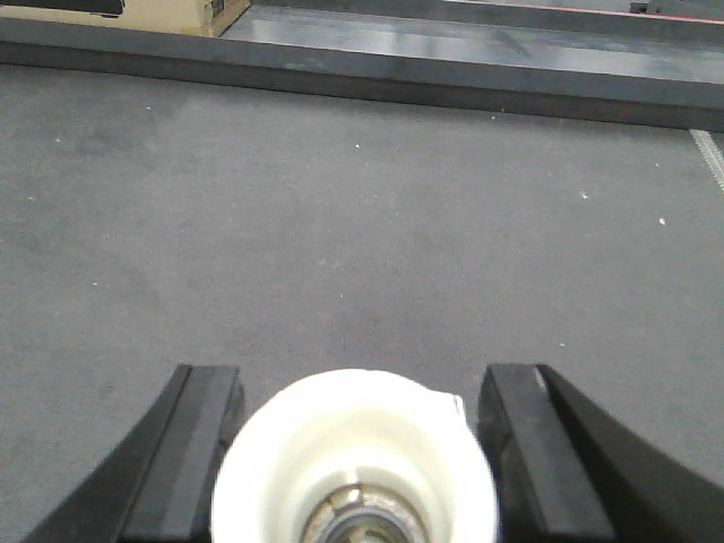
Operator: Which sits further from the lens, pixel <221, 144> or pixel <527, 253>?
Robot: Pixel <221, 144>
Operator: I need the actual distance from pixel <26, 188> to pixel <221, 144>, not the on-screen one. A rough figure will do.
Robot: Around 25 cm
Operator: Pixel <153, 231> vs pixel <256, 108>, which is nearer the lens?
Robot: Pixel <153, 231>
